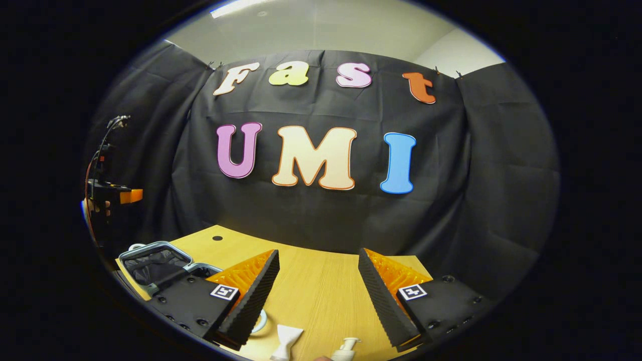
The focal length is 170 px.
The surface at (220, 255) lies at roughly 51.9 cm from the camera.
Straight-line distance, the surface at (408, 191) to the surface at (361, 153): 29.7 cm.
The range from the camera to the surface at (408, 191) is 67.6 cm.
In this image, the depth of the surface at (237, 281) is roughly 8.2 cm.
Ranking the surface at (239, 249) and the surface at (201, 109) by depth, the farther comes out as the surface at (201, 109).
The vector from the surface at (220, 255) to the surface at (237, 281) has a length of 61.9 cm.
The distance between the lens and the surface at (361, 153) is 70.5 cm.
